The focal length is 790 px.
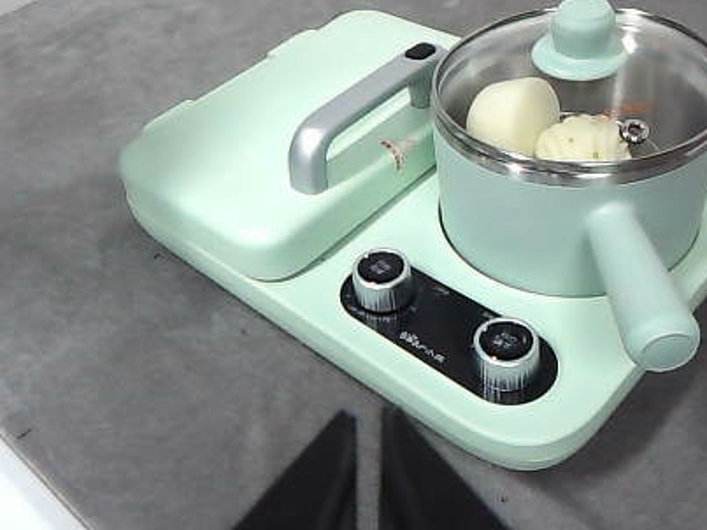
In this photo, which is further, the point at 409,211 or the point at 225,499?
the point at 409,211

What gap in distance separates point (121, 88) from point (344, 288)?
41.8 cm

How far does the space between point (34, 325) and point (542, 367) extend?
34.5 cm

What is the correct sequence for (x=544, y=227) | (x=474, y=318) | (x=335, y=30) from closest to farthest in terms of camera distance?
(x=544, y=227) → (x=474, y=318) → (x=335, y=30)

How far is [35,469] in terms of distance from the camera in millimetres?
463

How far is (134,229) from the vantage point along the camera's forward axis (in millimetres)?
605

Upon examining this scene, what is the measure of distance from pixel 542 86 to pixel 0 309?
15.56 inches

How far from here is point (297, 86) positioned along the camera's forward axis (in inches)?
21.94

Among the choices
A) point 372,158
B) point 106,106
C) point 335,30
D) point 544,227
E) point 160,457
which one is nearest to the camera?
point 544,227

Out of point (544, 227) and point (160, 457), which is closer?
point (544, 227)

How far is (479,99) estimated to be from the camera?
1.492ft

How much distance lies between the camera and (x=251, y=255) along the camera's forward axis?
45.9 cm

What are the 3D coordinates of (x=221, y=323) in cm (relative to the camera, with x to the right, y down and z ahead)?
(-8.7, 3.9, 52.5)

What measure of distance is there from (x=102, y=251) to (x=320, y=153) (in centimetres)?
21.8

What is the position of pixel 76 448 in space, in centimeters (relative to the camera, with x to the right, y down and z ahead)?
(-16.2, 10.7, 46.8)

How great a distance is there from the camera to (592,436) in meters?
0.397

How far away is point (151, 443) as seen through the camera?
46.5 centimetres

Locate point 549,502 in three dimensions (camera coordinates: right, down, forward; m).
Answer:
(0.101, 0.122, 0.408)

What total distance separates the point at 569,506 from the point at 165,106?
50.8 cm

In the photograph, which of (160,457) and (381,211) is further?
(381,211)

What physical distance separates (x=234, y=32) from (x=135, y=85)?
0.402ft

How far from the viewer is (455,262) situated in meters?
0.465

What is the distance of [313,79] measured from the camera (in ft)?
1.838
